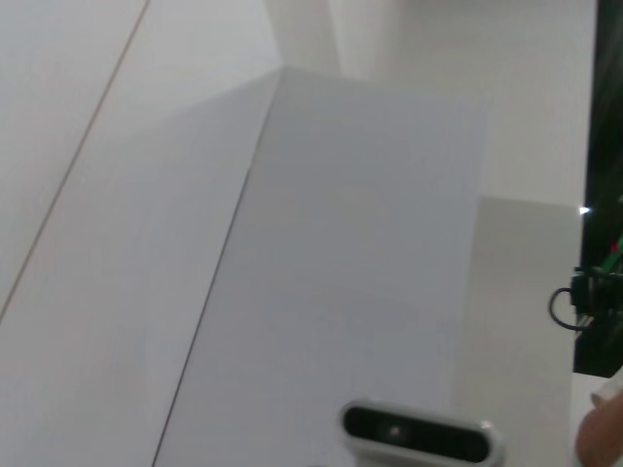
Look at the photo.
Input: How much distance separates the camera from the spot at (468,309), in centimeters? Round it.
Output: 193 cm
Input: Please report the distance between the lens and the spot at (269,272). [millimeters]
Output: 952 mm
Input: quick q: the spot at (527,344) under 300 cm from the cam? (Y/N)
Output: Y
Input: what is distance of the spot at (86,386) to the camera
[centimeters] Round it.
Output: 66 cm
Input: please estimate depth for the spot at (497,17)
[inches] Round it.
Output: 97 in
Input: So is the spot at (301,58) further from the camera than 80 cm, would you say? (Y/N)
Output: Y
